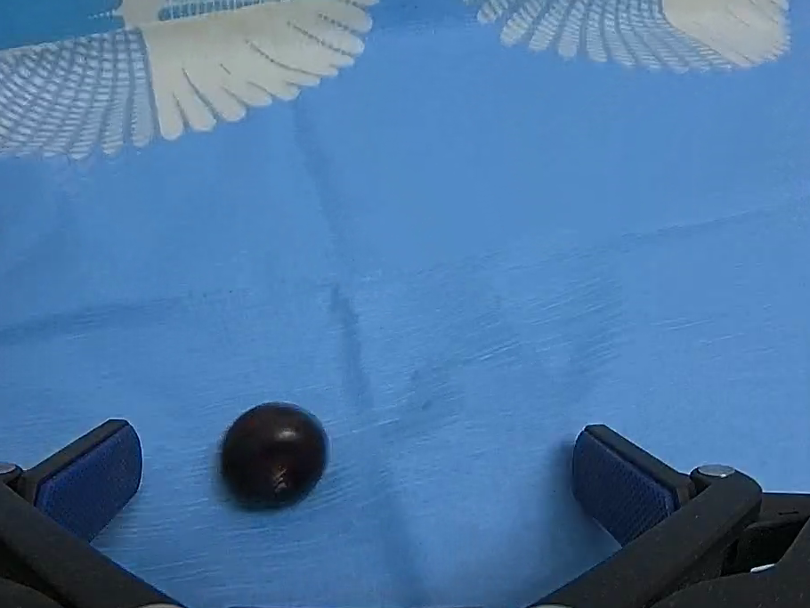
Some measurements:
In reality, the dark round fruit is 2.4 centimeters wide.
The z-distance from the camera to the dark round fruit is 14.0 centimeters.
